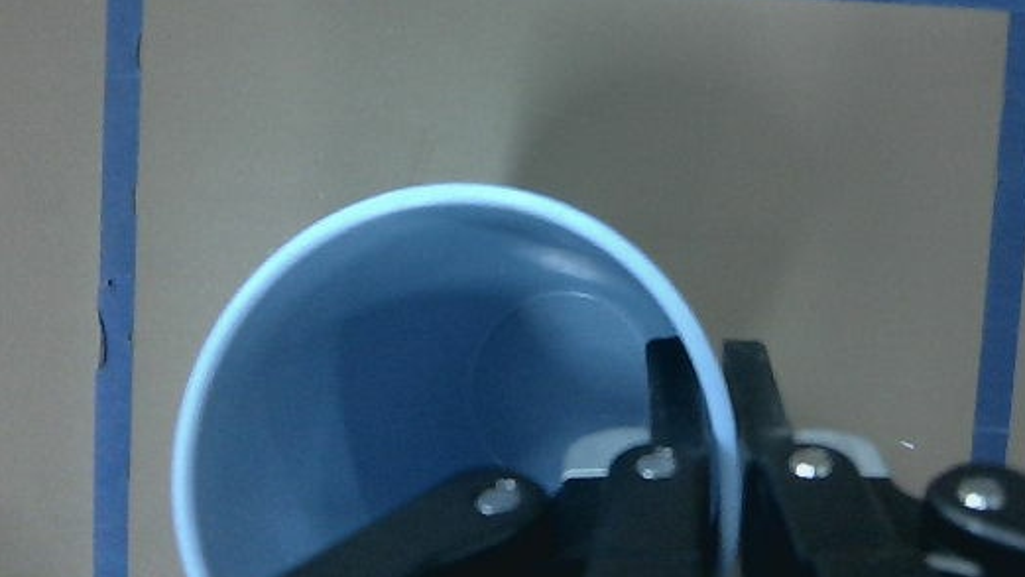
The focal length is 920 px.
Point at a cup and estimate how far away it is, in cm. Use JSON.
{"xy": [445, 329], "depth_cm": 21.0}
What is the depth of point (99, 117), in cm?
25.1
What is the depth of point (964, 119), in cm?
24.6
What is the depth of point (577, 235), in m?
0.154
